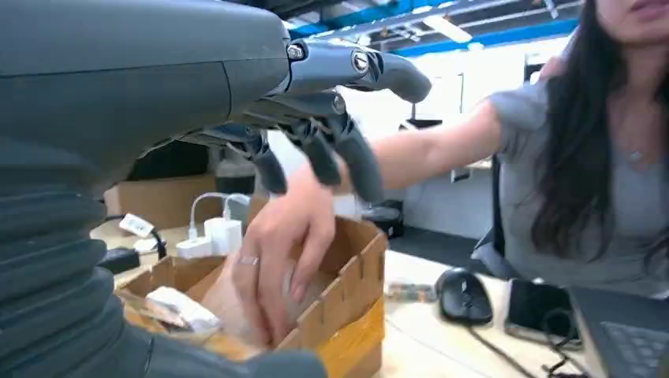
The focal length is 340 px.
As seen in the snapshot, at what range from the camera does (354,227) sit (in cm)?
28.2

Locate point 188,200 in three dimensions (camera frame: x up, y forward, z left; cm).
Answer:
(-2.1, 75.3, 33.9)

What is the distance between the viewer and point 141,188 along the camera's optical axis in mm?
703

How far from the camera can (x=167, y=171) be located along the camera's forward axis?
2.413 ft

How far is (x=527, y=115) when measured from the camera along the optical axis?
0.47 metres

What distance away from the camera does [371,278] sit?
268 millimetres

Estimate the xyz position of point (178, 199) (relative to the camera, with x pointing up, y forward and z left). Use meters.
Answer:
(-0.019, 0.743, 0.356)

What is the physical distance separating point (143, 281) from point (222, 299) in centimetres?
7.4

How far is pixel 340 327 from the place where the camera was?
247 mm

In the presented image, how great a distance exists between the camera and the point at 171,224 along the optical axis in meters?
0.74

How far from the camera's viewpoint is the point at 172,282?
0.33 m

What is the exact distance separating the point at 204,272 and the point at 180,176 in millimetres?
470

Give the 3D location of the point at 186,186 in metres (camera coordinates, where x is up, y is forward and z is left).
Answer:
(0.011, 0.749, 0.341)

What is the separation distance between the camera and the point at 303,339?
21.8 cm
